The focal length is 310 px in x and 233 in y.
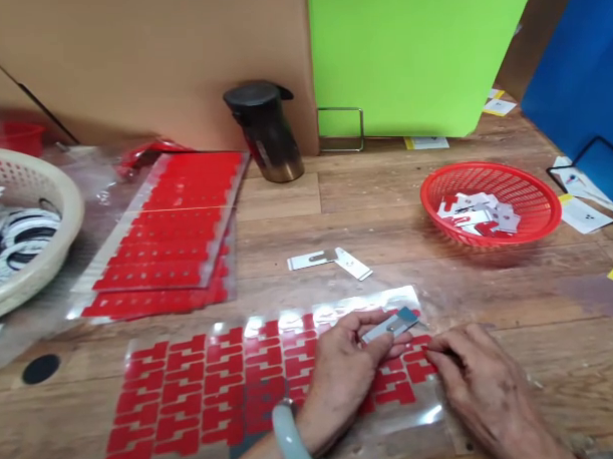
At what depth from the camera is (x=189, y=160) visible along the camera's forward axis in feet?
1.90

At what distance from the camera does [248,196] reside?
52.0 cm

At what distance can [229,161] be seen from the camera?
564mm

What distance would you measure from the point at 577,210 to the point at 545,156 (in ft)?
0.52

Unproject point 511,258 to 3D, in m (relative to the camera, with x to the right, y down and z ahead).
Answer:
(0.267, 0.050, 0.380)

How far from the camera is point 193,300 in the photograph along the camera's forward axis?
0.42 m

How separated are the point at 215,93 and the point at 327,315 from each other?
42.9cm

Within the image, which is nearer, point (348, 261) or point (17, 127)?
point (348, 261)

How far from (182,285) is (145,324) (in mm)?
63

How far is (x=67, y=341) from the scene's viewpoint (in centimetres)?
42.7

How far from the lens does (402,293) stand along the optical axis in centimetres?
37.3

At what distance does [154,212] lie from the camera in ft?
1.67

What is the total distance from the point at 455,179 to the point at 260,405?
0.41m

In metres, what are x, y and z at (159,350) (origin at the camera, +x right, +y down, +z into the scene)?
(-0.152, 0.168, 0.396)

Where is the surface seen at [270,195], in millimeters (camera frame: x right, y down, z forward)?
(-54, -76, 514)

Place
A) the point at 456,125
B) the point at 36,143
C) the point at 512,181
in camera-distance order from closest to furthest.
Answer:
the point at 512,181
the point at 456,125
the point at 36,143

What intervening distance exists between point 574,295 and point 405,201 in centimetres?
26.2

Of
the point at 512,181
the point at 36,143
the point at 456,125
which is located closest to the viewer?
the point at 512,181

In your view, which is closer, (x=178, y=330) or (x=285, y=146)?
(x=178, y=330)

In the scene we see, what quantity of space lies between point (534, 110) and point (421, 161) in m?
0.27

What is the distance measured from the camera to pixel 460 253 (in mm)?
397

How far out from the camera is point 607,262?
0.36 metres
